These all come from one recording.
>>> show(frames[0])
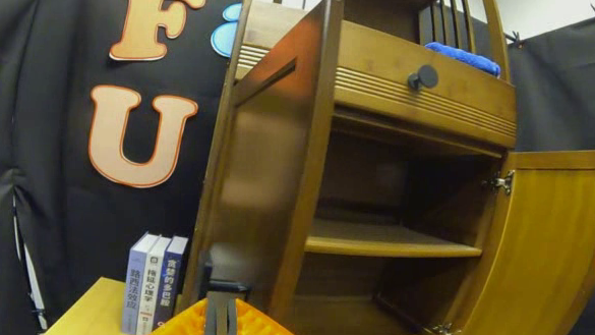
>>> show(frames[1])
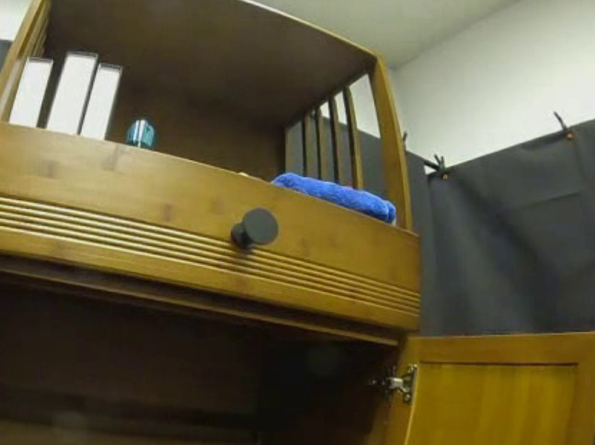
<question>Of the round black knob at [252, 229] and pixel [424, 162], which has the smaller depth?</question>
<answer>The round black knob at [252, 229]</answer>
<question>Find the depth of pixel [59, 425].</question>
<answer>58.7 cm</answer>
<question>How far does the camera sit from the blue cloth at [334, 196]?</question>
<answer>62.3 cm</answer>
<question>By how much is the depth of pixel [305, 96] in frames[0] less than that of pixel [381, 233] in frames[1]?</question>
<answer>43.6 cm</answer>
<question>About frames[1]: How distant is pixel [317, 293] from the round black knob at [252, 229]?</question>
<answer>12.2 cm</answer>
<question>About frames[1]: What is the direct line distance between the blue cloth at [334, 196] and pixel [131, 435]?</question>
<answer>51.9 cm</answer>
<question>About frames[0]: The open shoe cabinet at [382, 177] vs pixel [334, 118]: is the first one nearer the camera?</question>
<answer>No</answer>
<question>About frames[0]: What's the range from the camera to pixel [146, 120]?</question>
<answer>85.6 cm</answer>
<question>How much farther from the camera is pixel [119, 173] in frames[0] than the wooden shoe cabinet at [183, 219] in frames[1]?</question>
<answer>39.9 cm</answer>
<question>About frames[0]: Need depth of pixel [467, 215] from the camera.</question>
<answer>64.2 cm</answer>
